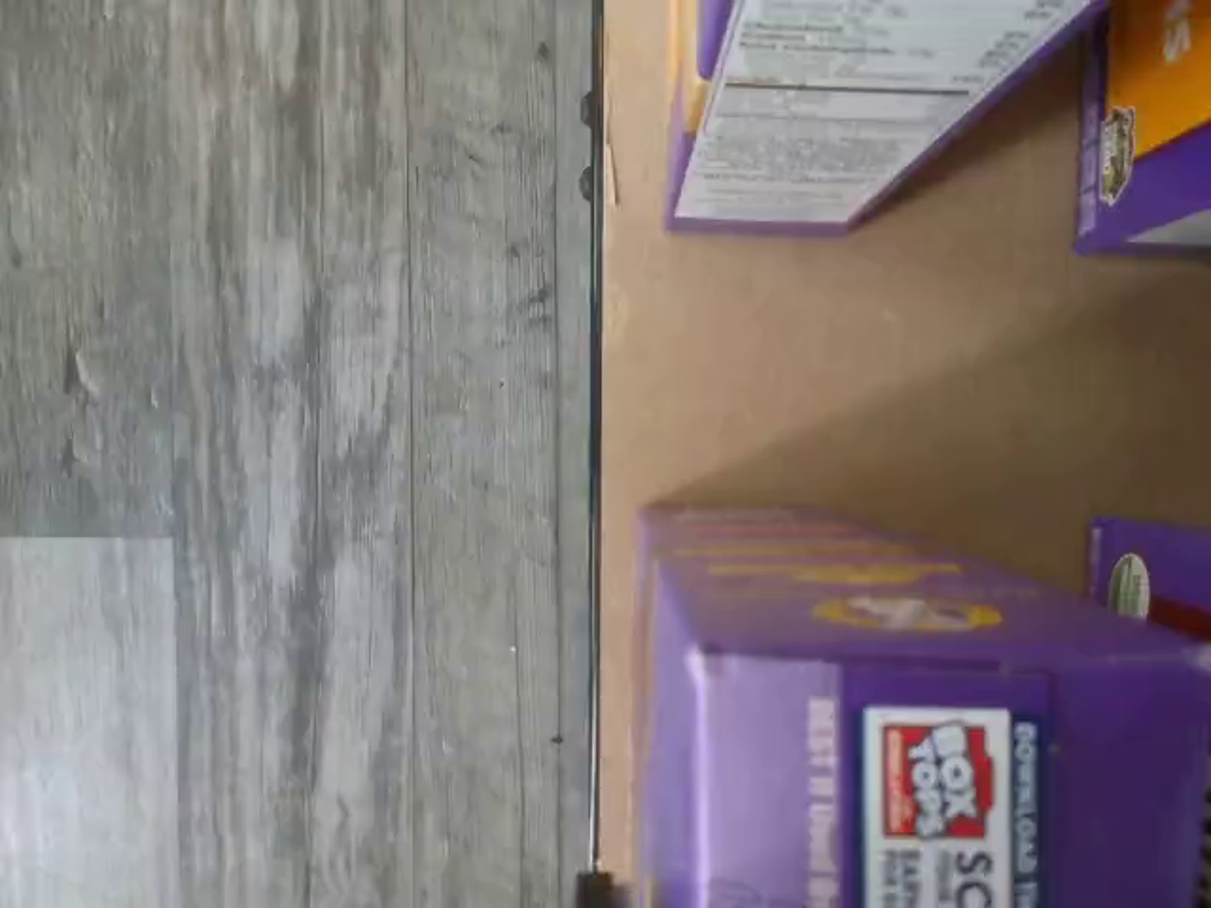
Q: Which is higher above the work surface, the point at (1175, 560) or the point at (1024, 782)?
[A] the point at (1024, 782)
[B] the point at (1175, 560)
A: [A] the point at (1024, 782)
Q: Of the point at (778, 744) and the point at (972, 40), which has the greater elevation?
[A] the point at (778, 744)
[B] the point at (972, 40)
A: [A] the point at (778, 744)
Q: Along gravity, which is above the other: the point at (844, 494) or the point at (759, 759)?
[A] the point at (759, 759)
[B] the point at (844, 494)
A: [A] the point at (759, 759)
